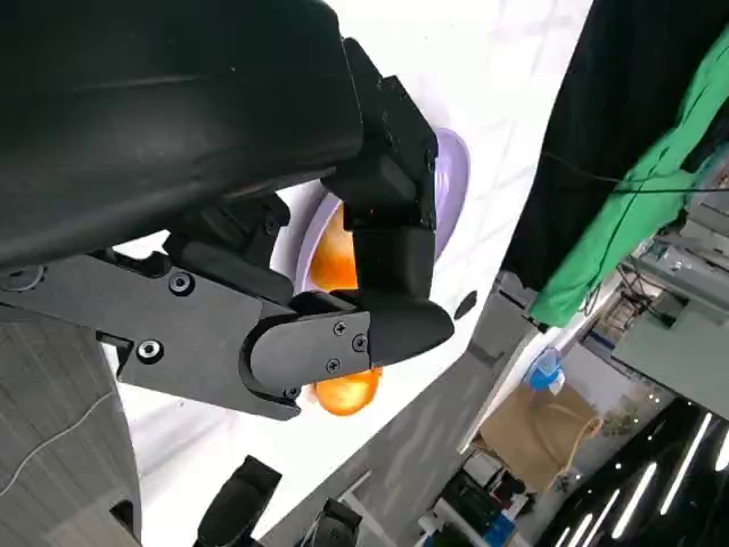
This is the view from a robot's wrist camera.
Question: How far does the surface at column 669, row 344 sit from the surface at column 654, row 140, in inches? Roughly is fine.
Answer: Roughly 30 inches.

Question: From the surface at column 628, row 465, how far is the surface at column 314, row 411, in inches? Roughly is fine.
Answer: Roughly 218 inches.

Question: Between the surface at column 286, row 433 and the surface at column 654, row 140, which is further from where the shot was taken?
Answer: The surface at column 654, row 140.

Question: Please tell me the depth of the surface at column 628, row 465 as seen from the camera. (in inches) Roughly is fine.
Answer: Roughly 190 inches.

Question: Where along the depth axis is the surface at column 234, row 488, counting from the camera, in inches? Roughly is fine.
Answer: Roughly 11 inches.

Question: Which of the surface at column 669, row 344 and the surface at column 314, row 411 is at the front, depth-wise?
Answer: The surface at column 314, row 411.

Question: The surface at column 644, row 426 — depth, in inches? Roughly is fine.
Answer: Roughly 200 inches.

